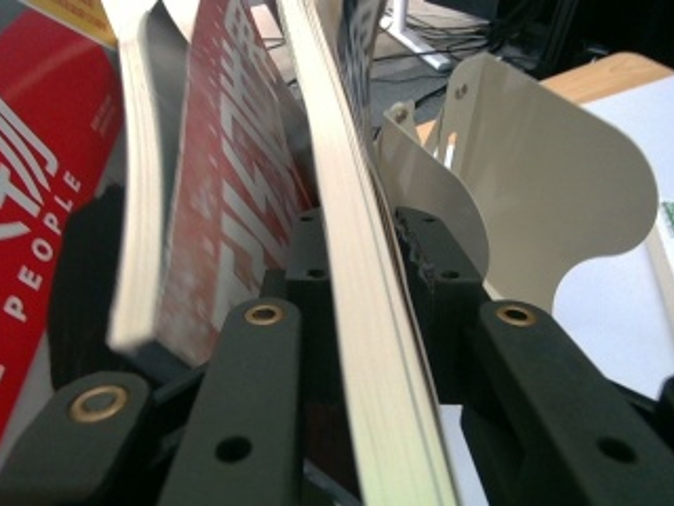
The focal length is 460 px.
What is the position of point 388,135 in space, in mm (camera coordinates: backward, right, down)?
(-279, 31, -71)

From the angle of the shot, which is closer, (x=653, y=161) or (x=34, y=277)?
(x=34, y=277)

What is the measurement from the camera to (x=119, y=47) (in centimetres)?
17.4

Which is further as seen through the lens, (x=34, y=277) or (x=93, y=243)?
(x=93, y=243)

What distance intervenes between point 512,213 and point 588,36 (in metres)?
1.690

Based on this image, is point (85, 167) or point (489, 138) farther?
point (489, 138)

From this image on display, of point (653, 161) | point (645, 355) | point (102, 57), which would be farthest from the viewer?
point (653, 161)

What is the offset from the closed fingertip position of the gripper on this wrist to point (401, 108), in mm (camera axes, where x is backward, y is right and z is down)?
(-160, 29, -88)

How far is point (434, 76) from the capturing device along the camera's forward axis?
1.846 metres

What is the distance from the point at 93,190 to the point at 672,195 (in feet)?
1.610

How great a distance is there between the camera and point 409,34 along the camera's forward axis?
2049mm

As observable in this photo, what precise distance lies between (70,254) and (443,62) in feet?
6.549

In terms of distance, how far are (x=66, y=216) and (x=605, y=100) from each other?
0.594 m

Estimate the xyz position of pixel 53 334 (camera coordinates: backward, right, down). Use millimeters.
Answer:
(-122, -76, 22)

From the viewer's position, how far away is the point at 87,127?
0.155 metres

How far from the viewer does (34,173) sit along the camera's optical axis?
0.129 m

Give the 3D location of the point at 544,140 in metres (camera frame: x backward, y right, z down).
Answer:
(-0.263, 0.120, -0.065)

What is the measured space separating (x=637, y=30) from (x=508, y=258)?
155.6 cm

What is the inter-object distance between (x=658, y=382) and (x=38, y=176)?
37.6cm

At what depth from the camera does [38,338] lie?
11.8 cm

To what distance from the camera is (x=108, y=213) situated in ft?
0.511

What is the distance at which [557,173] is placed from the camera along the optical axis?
264 mm

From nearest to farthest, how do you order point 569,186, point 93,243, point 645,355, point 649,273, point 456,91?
point 93,243 → point 569,186 → point 456,91 → point 645,355 → point 649,273

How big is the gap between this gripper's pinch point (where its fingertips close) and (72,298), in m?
0.088

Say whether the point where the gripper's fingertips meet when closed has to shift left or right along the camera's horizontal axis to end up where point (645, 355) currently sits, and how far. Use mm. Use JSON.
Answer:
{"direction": "right", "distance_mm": 213}

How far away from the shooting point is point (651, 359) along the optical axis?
325mm

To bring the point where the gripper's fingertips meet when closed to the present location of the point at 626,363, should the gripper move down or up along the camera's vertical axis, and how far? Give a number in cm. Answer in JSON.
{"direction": "down", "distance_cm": 7.7}
